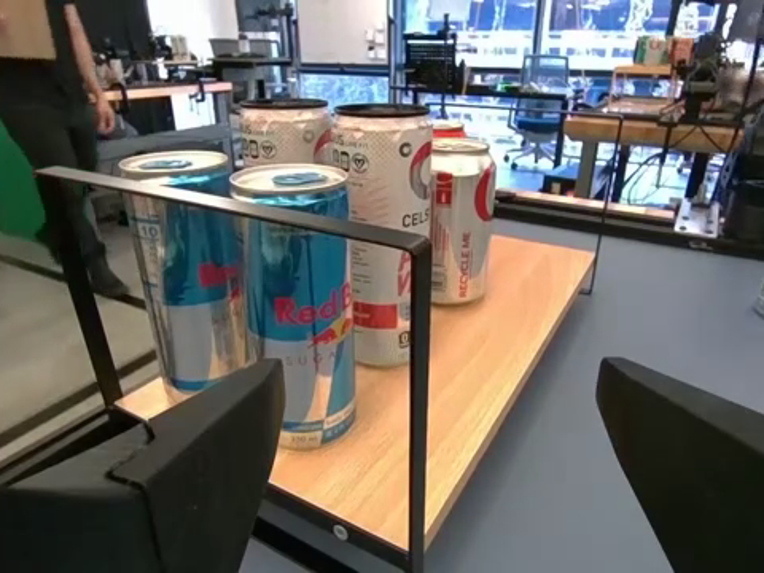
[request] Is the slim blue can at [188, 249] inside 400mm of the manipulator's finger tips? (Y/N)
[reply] Y.
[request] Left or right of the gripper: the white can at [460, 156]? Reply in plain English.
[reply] From the hand's current position, the white can at [460, 156] is to the right.
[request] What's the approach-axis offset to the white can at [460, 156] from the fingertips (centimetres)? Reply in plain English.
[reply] The along-axis distance from the fingertips to the white can at [460, 156] works out to 28.7cm.
